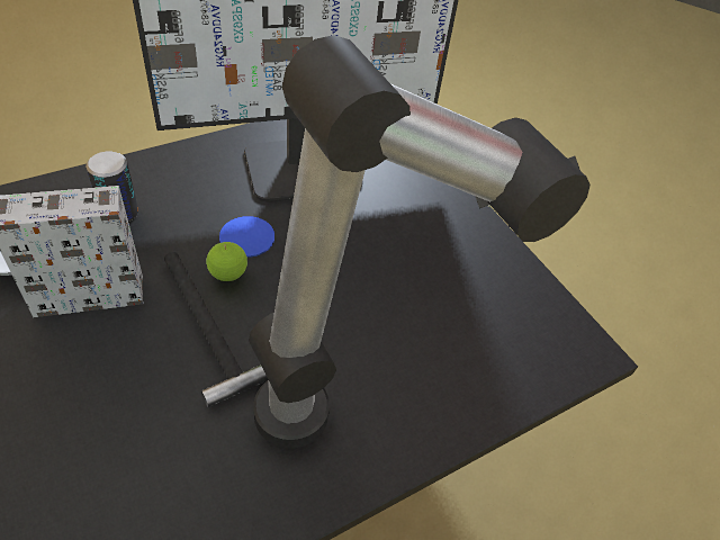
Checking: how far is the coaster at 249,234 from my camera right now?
The depth at the coaster at 249,234 is 120.0cm.
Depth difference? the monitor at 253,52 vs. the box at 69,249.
The monitor at 253,52 is more remote from the camera than the box at 69,249 by 15.1cm.
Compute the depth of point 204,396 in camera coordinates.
The picture puts point 204,396 at a depth of 96.1cm.
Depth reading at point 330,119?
Along the camera's viewing axis, point 330,119 is 53.6cm out.
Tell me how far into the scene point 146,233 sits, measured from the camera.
Point 146,233 sits 118.7cm from the camera.
